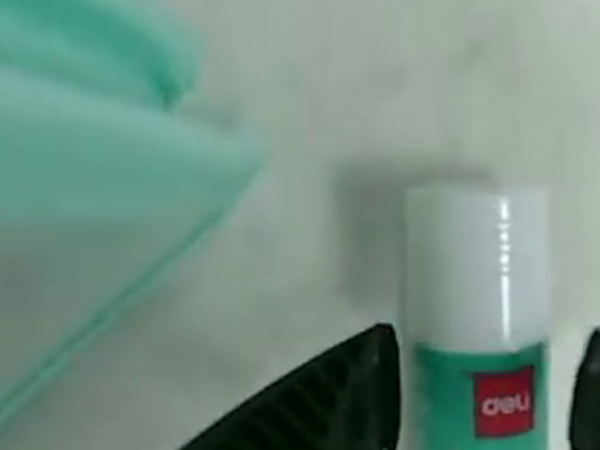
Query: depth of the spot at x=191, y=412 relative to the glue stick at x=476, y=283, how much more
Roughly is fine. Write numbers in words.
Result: Thirty-five millimetres.
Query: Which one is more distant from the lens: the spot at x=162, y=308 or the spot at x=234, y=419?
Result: The spot at x=162, y=308.
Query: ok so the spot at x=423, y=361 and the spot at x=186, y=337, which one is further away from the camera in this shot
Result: The spot at x=186, y=337.
